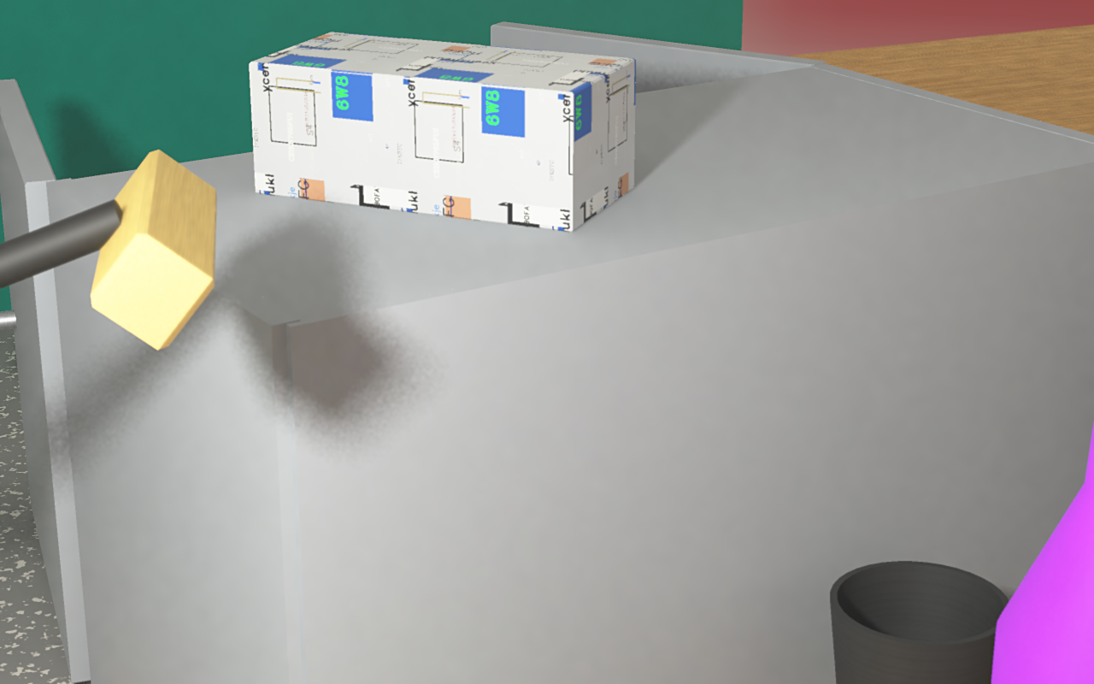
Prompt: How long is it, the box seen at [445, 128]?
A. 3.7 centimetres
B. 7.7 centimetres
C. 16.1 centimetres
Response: C

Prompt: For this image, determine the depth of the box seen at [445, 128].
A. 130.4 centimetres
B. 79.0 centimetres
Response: B

